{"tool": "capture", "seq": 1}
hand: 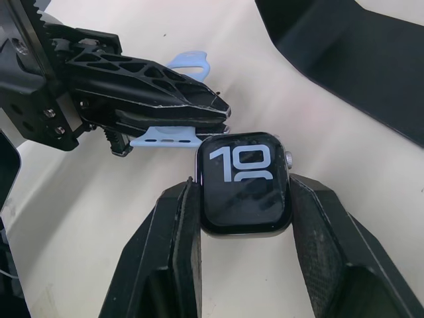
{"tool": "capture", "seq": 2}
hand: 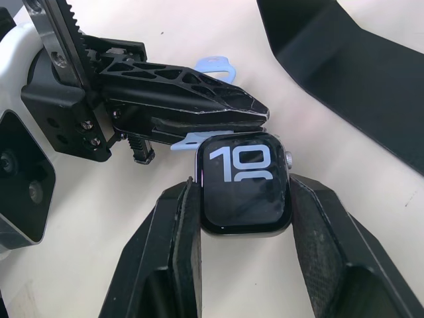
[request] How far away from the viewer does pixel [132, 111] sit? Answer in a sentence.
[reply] The estimated depth of pixel [132, 111] from the camera is 4.9 inches.
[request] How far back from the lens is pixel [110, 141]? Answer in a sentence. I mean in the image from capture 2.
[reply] The camera is separated from pixel [110, 141] by 5.1 inches.
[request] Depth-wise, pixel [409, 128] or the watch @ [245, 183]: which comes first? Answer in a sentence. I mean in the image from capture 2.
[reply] Looking at pixel [409, 128] and the watch @ [245, 183], what sits nearer the lens is the watch @ [245, 183].
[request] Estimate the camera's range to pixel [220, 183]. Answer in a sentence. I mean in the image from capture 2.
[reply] The distance between the lens and pixel [220, 183] is 3.9 inches.
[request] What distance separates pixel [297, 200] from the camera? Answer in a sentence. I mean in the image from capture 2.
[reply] The camera's distance to pixel [297, 200] comes out to 3.4 inches.
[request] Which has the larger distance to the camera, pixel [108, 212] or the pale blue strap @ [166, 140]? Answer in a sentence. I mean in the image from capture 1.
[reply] As for pixel [108, 212] and the pale blue strap @ [166, 140], the farther away is pixel [108, 212].
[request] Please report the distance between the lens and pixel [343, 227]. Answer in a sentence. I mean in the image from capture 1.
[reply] Measured from the camera, pixel [343, 227] is 2.5 inches away.
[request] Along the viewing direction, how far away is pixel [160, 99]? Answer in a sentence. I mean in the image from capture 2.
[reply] The depth of pixel [160, 99] is 4.4 inches.
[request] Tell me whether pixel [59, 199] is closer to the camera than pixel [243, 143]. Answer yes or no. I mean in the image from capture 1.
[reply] No.
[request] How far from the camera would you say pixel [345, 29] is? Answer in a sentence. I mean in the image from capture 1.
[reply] Pixel [345, 29] has a depth from the camera of 6.1 inches.
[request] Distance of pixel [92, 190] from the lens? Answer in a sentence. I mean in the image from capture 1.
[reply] The depth of pixel [92, 190] is 8.8 inches.
